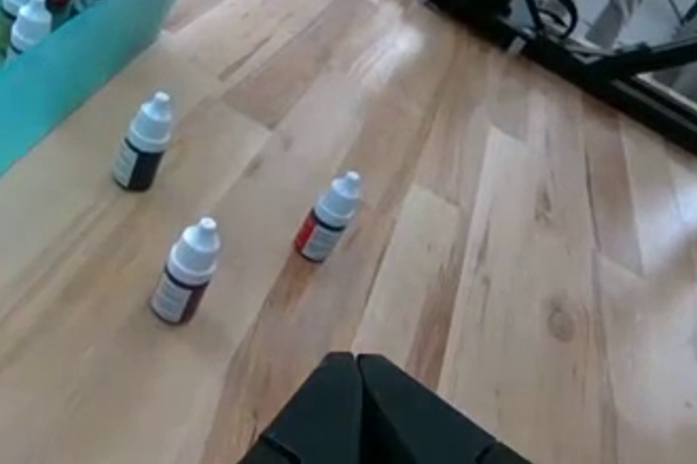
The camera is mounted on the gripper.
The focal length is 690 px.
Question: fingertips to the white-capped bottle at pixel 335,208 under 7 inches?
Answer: No.

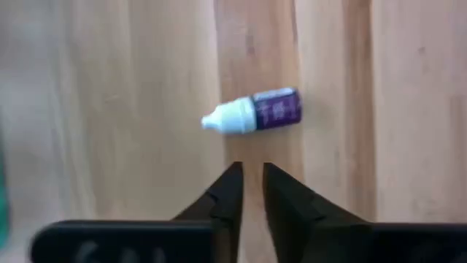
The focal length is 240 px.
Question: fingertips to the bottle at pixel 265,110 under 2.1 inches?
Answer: Yes.

